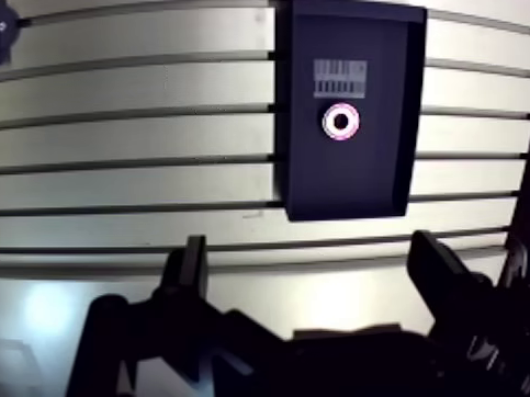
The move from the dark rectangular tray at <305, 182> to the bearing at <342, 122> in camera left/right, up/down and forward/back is 3.2 cm to the right, 5.7 cm up and 2.7 cm back.
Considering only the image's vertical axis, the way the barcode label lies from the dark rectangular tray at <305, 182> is up.
